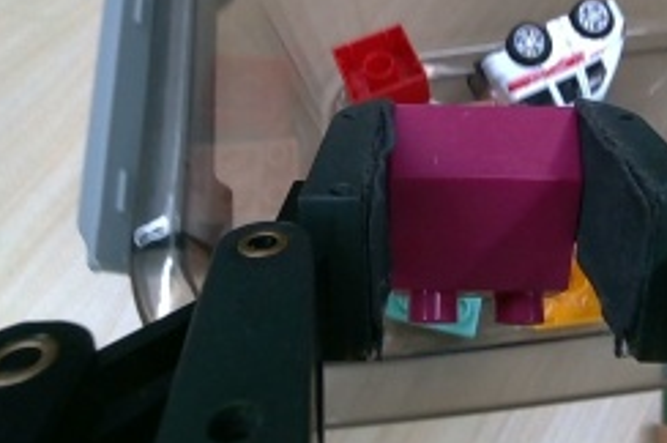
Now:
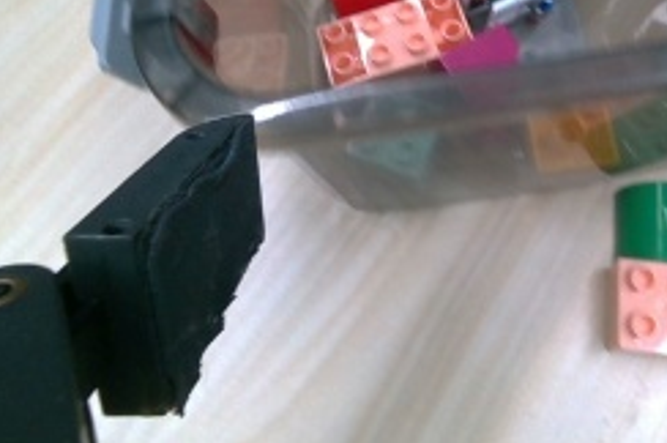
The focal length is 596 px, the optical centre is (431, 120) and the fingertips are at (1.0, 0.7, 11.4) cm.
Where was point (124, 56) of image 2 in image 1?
[115, 253]
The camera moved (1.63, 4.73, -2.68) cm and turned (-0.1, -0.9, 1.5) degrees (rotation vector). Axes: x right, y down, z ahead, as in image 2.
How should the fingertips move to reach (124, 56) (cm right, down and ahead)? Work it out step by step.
Match in image 1: (115, 253)
Lens distortion: small
With the camera's turn undone = (115, 253) rotated by (0.1, 0.9, -1.5) degrees = (131, 259)
Shift in y = 259 - 56 = 203 px
Pixels from centre = 259 - 120 = 139 px
Depth = (focal length × move down - pixels from centre × move ahead) / shift = (596 × 4.73 - 139 × (-2.68)) / 203 = (2819.08 - (-372.52)) / 203 = 3191.6 / 203 = 15.7 cm
Right of the camera = (x - centre x) × depth / focal length = (124 - 431) × 15.7 / 596 = -8.1 cm
Down from the camera = (y - centre y) × depth / focal length = (56 - 120) × 15.7 / 596 = -1.7 cm
From the fingertips = (right, down, depth) - fingertips = (-8.1, -1.7, 15.7) - (1.0, 0.7, 11.4) = (-9.1, -2.4, 4.3) cm
Would the fingertips close on that exact spot? no
